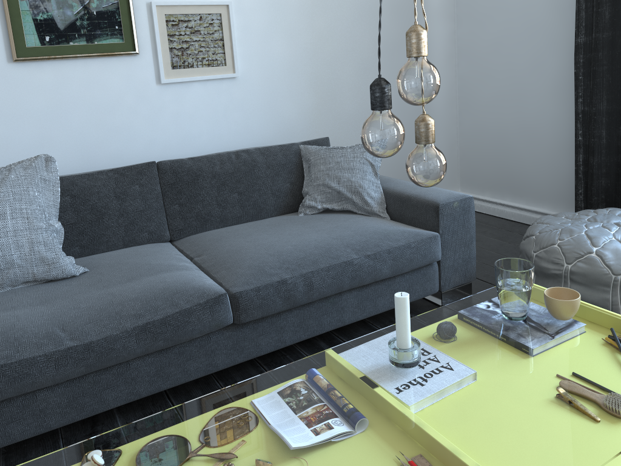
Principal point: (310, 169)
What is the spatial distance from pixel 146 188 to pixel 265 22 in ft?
3.94

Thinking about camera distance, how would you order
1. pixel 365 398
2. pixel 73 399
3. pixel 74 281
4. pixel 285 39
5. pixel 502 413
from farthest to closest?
pixel 365 398 > pixel 502 413 > pixel 285 39 > pixel 74 281 > pixel 73 399

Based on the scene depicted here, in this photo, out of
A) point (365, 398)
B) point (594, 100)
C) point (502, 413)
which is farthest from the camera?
point (365, 398)

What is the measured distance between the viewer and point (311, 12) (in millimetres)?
3150

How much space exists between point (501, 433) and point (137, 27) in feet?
32.7

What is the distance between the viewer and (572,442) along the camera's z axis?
30.0 ft

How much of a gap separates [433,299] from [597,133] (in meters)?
1.25

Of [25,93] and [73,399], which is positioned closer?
[73,399]

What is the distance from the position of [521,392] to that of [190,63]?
973 centimetres

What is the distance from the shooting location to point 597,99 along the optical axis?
8.96 feet

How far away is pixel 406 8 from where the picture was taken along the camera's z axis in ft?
11.5

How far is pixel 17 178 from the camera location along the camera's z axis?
2.01 meters

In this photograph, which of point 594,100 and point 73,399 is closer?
point 73,399

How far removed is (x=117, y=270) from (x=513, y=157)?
8.37ft

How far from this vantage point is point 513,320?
1398mm

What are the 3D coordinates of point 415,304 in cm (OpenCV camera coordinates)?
(48, 62, 243)

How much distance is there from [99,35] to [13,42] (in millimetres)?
371

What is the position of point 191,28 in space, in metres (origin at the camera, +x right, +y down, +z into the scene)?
(-0.63, -0.74, 2.81)

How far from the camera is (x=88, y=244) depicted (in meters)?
2.25

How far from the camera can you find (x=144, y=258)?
2143mm

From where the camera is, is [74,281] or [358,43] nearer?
[74,281]

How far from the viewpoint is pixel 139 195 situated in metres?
2.38

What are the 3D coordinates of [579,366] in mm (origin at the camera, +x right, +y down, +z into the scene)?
(4900, 3585, 9730)
